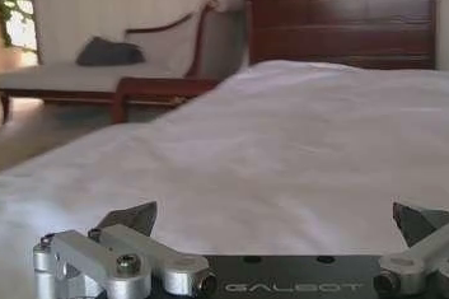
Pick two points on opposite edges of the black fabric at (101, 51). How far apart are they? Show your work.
True size ~ 44.5 cm
Edges: (80, 51), (140, 51)
Apparent size = 140 - 80 = 60 px
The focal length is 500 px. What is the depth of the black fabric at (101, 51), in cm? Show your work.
Distance = focal length * true size / apparent size = 500 * 44.5 / 60 = 370.8 cm
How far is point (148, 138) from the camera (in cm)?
88.8
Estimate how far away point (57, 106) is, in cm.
410.4
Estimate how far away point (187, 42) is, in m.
3.09
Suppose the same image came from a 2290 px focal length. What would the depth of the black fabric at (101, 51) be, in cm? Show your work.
Distance = focal length * true size / apparent size = 2290 * 44.5 / 60 = 1698.4 cm
